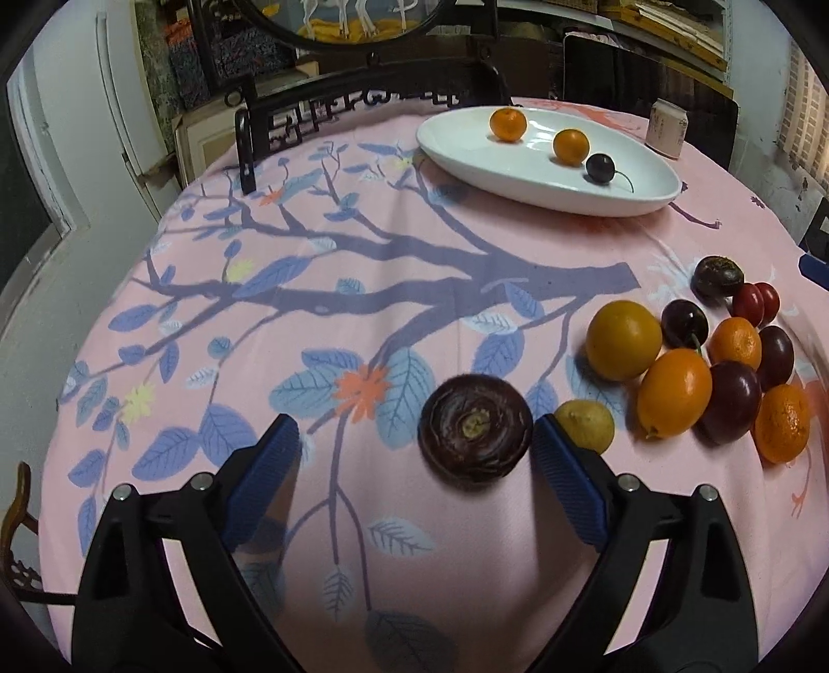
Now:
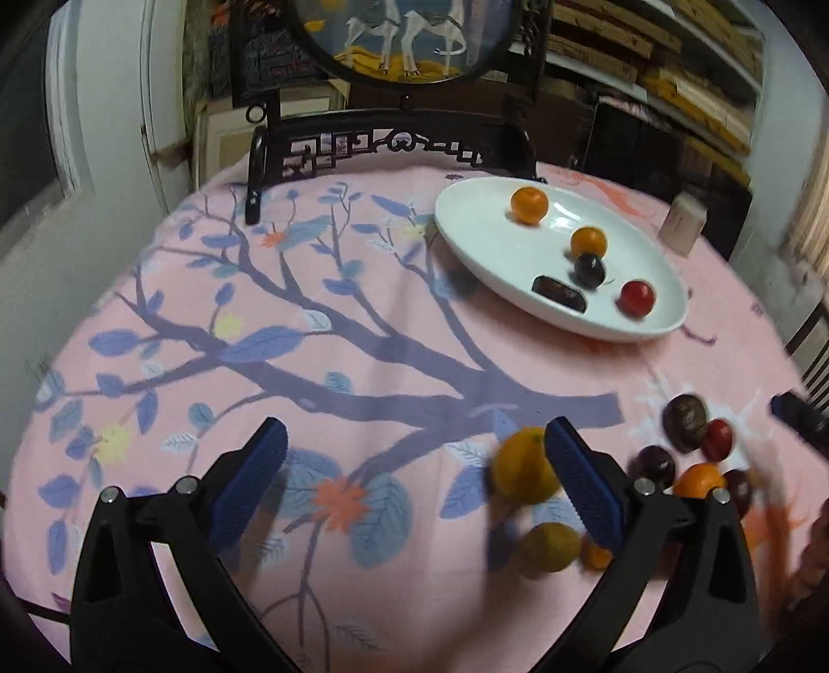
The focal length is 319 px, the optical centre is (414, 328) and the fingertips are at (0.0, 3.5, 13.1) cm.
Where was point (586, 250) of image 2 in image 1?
[570, 151]
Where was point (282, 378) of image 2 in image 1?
[295, 295]
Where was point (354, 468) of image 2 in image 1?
[373, 355]
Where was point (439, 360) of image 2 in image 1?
[442, 251]
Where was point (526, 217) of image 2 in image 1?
[507, 135]
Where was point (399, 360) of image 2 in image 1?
[403, 254]
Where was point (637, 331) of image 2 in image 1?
[630, 198]
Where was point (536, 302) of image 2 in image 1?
[526, 185]
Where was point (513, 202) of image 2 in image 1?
[492, 124]
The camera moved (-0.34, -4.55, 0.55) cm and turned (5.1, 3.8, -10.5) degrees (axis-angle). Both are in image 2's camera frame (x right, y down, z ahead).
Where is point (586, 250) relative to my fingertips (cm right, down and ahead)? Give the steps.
In image 1: (570, 151)
Lens distortion: too large to triangulate
Depth ≈ 25.5 cm
Right of the camera ≈ 15.7 cm
Down from the camera ≈ -7.1 cm
From the fingertips = (right, down, depth) - fingertips = (15.7, -7.1, 25.5) - (0.0, 3.5, 13.1) = (15.7, -10.6, 12.4) cm
Between the fingers? no
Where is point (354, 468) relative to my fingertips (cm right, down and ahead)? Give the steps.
In image 1: (373, 355)
Lens distortion: too large to triangulate
Depth ≈ 13.8 cm
Right of the camera ≈ -2.8 cm
Down from the camera ≈ 6.6 cm
From the fingertips = (right, down, depth) - fingertips = (-2.8, 6.6, 13.8) - (0.0, 3.5, 13.1) = (-2.8, 3.1, 0.7) cm
Between the fingers? no
